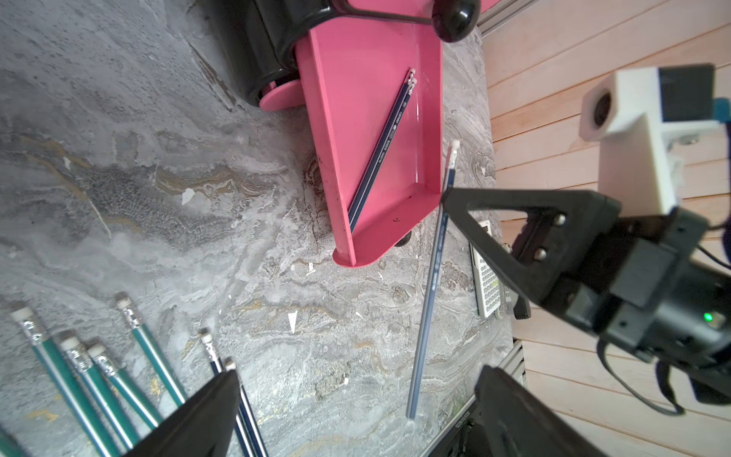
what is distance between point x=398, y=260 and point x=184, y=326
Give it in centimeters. That's roughly 24.0 cm.
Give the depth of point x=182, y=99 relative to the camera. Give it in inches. Depth: 7.6 in.
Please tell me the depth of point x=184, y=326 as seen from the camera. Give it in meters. Estimated at 0.183 m.
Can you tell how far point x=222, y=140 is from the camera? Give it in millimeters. Close to 209 mm.
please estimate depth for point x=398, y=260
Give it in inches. The depth is 13.5 in.
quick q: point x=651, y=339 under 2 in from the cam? no
